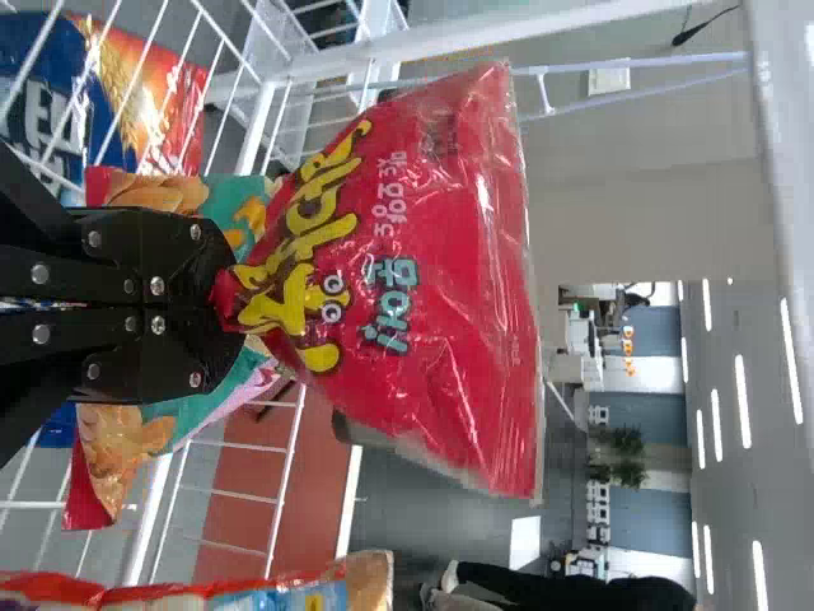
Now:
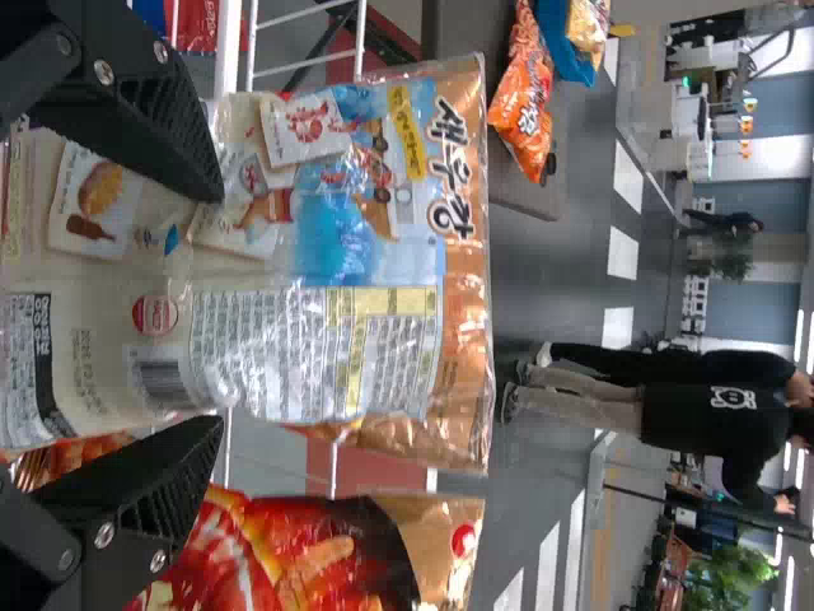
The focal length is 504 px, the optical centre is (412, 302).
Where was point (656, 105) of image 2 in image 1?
[553, 326]
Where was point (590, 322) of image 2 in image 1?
[498, 533]
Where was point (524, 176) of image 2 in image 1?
hidden
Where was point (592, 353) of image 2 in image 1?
[499, 574]
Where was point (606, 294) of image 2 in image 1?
[513, 502]
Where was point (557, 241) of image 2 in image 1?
hidden
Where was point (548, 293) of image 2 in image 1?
[456, 503]
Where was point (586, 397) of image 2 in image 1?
out of view
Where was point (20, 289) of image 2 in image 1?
out of view
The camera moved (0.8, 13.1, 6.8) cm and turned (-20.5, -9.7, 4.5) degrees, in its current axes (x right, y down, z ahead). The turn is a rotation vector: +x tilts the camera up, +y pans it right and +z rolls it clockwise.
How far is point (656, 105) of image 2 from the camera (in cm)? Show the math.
Same point in image 1: (553, 326)
Lens distortion: small
With the camera's turn undone = (553, 326) rotated by (20.5, 9.7, -4.5) degrees = (656, 119)
Disparity in y = 119 - 105 = 14 px
Pixels from centre = 119 - 302 = -183 px
Depth = (focal length * move down - pixels from centre * move ahead) / disparity = (504 * 13.1 - (-183) * 6.8) / 14 = (6602.4 - (-1244.4)) / 14 = 7846.8 / 14 = 560.5 cm
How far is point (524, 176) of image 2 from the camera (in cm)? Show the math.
Same point in image 1: hidden, so can't triangulate
Depth ≈ 114.5 cm
